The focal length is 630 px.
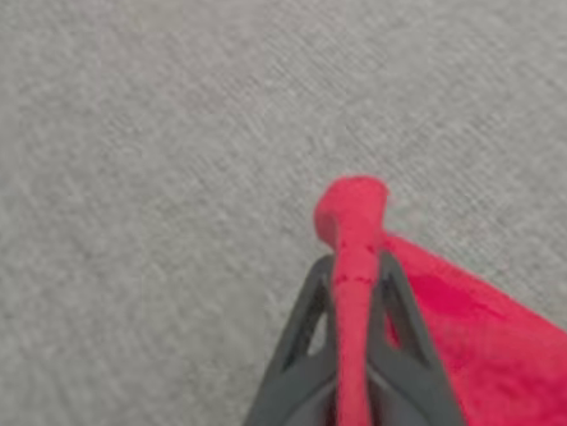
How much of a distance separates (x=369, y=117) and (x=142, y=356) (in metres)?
0.070

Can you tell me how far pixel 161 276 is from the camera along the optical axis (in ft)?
0.394

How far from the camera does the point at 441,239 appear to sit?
0.123 meters

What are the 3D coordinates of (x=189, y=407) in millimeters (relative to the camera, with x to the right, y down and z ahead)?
(-15, 31, 107)

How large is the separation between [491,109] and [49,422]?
0.360 feet

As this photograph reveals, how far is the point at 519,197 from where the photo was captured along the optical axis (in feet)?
0.423

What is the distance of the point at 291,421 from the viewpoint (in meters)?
0.070

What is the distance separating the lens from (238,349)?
112 mm

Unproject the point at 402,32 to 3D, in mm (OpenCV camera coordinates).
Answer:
(31, -47, 161)

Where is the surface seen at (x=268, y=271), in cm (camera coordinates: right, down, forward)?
(-0.3, 1.1, 12.0)

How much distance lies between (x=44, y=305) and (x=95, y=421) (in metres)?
0.024

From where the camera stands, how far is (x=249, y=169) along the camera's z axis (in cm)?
13.3

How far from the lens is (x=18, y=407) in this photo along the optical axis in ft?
0.359

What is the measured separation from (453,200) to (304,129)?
3.6cm

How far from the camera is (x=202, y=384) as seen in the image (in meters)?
0.109

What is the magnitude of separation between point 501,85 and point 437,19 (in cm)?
2.8

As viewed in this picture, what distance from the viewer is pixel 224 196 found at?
0.425ft

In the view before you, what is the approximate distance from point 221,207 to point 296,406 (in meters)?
0.062
